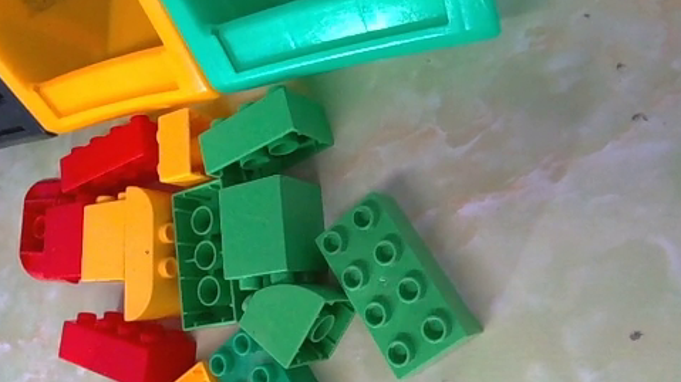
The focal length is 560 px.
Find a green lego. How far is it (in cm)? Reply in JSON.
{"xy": [398, 283], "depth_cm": 19.7}
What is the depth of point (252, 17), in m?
0.21
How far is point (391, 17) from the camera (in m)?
0.20
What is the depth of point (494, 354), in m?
0.20
